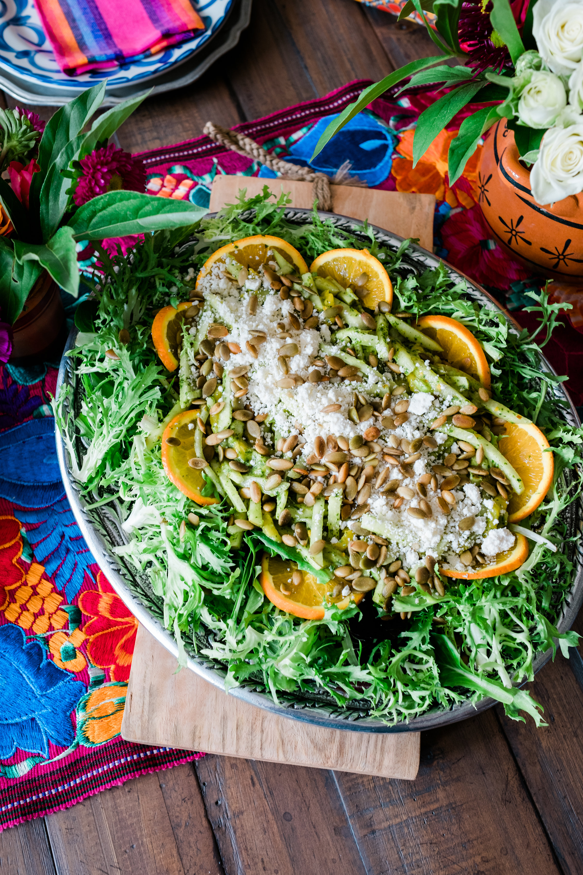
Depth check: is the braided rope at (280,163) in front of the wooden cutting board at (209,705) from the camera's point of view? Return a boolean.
False

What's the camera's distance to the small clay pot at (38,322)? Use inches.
25.2

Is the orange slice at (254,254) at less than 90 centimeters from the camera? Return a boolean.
True

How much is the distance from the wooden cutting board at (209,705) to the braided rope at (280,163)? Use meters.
0.458

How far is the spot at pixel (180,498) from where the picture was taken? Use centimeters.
56.6

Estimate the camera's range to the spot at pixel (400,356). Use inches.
23.3

